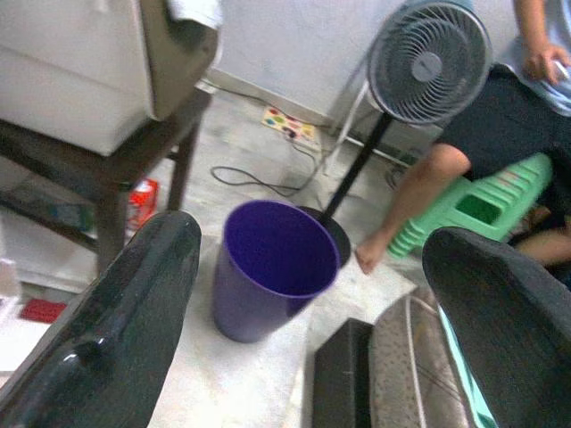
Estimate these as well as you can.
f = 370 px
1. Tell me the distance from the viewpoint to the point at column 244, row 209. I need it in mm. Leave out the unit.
840
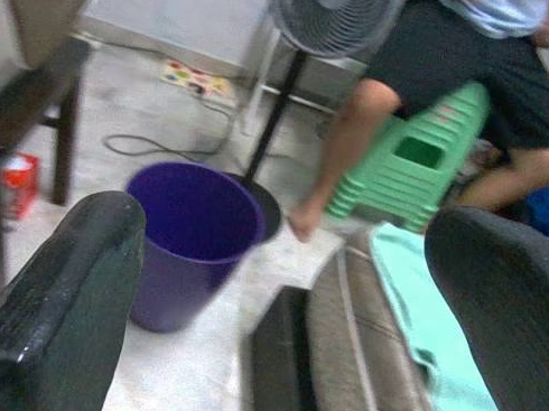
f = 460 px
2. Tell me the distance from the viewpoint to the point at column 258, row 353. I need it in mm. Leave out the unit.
984
